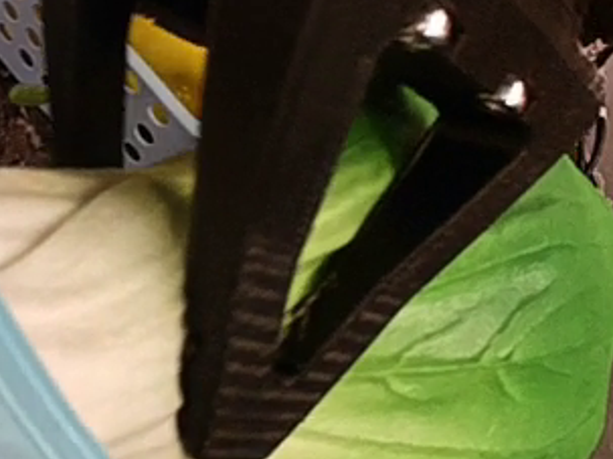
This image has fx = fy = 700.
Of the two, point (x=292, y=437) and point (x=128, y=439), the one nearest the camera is point (x=128, y=439).
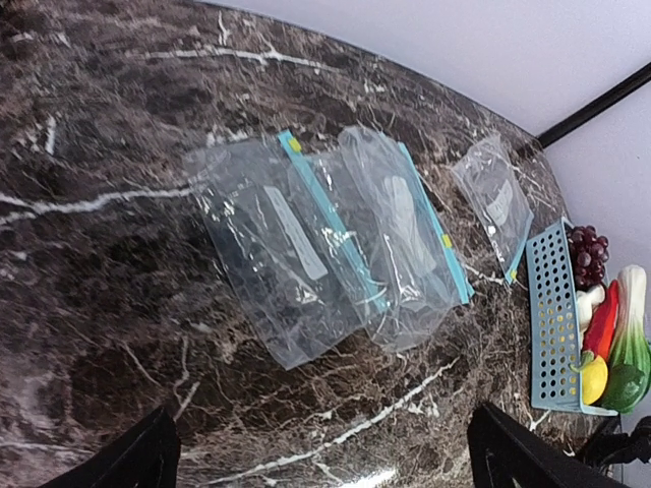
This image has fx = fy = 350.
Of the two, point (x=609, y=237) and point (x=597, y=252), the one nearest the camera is point (x=597, y=252).
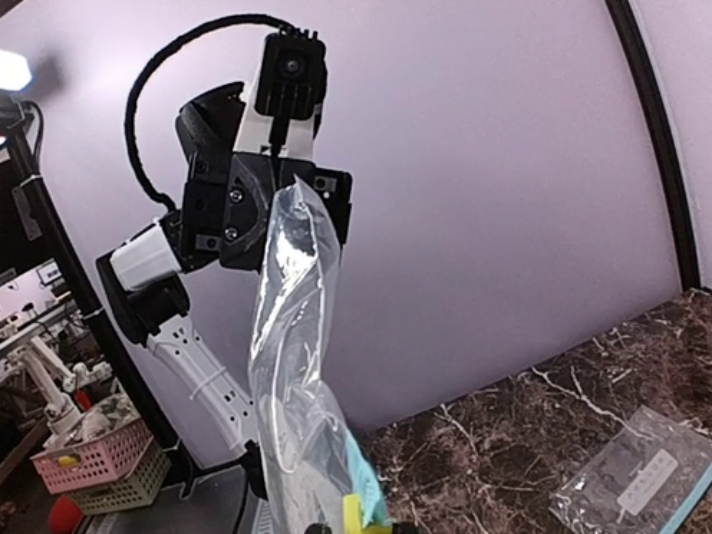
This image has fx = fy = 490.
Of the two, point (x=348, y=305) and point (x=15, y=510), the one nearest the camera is point (x=348, y=305).
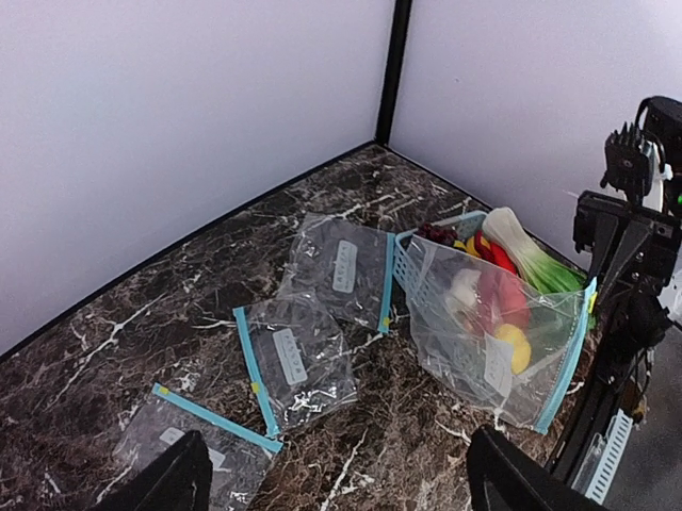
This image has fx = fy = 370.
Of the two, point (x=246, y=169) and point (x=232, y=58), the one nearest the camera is point (x=232, y=58).
